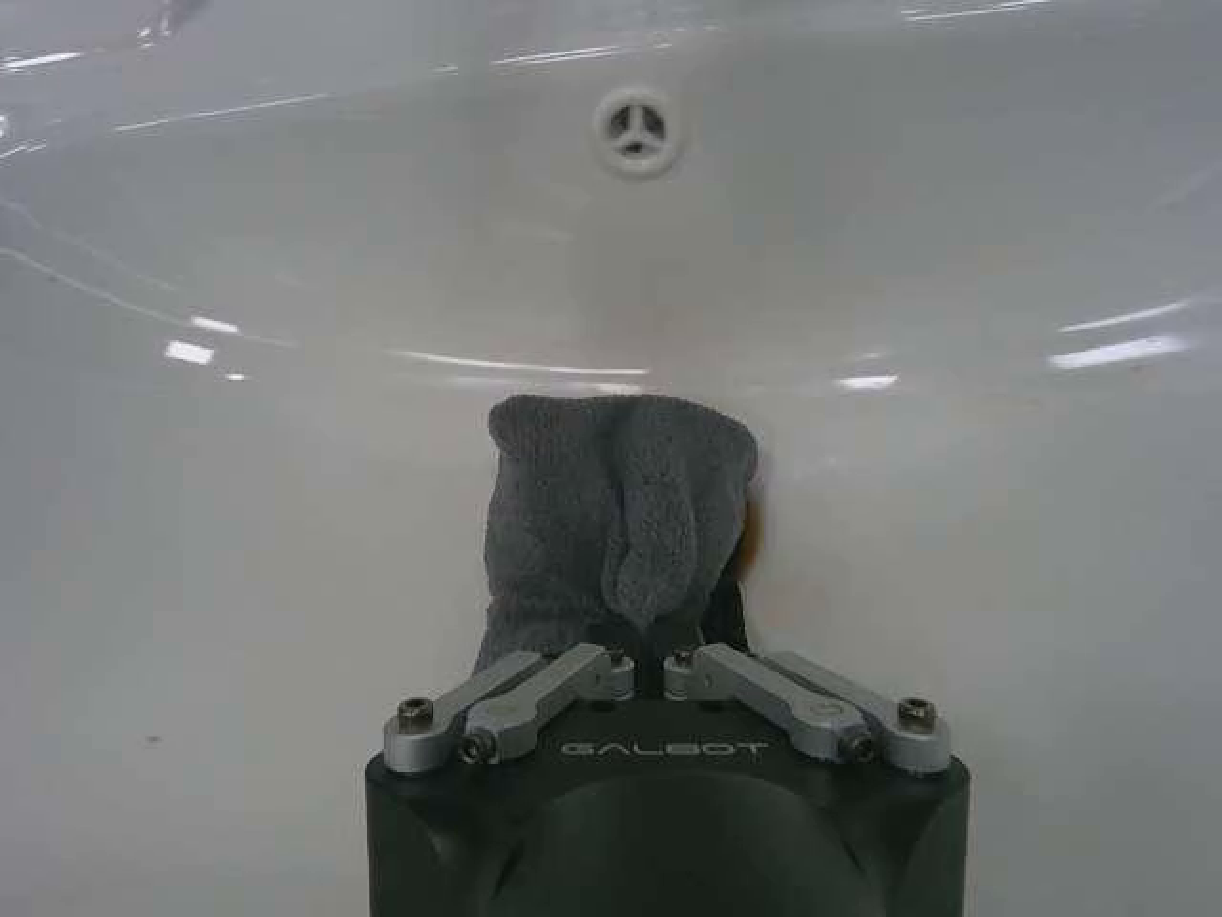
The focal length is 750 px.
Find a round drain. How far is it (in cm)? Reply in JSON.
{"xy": [638, 138], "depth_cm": 24.0}
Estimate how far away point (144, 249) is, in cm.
28.4
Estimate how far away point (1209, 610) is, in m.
0.215
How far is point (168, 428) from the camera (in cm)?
29.5
